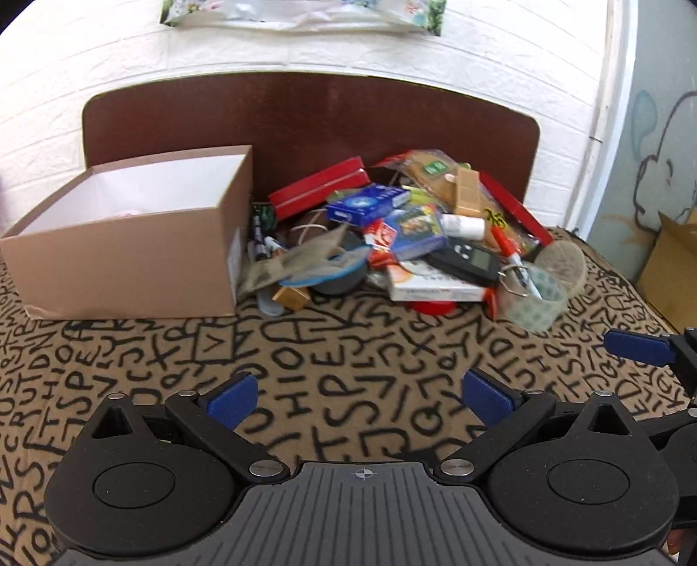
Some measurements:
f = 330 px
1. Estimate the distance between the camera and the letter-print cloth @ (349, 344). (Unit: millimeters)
306 mm
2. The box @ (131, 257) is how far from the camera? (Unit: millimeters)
243 mm
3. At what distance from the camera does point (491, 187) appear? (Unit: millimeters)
443 mm
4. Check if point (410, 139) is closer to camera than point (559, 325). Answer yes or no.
No
